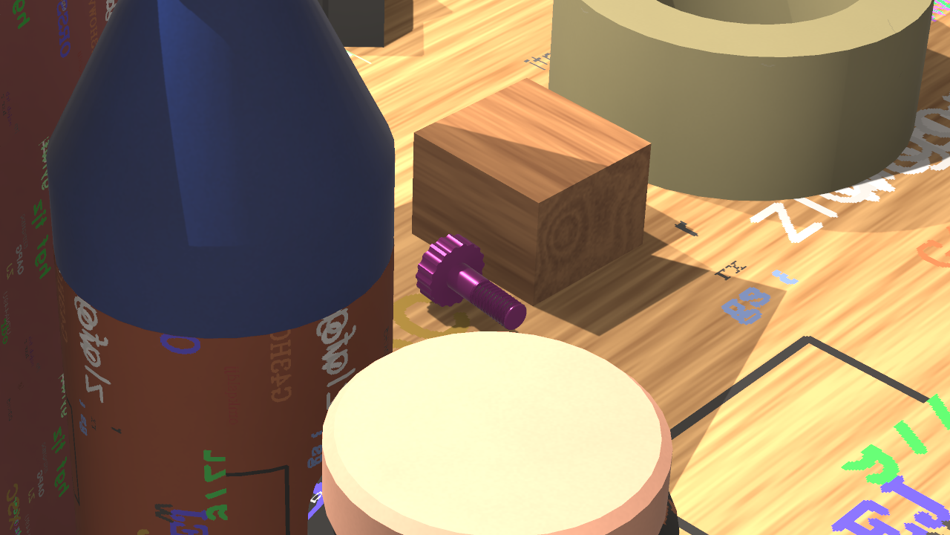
Operator: How far off is the bolt @ (464, 279) from whoever took this picture? (Unit: cm) Reply in plain English.
Robot: Roughly 63.8 cm from the viewpoint.
Operator: How far off is the block @ (531, 188) from whoever took this picture? (Unit: cm) Reply in plain English.
Robot: Roughly 63.7 cm from the viewpoint.
Operator: How far off is the surface at (616, 301) from whoever took this picture? (Unit: cm) Reply in plain English.
Robot: Roughly 65.3 cm from the viewpoint.
Operator: How far off is the surface at (523, 199) from whoever took this picture? (Unit: cm) Reply in plain English.
Robot: Roughly 63.5 cm from the viewpoint.
Operator: How far off is the surface at (516, 298) from whoever took this picture? (Unit: cm) Reply in plain English.
Robot: Roughly 65.3 cm from the viewpoint.
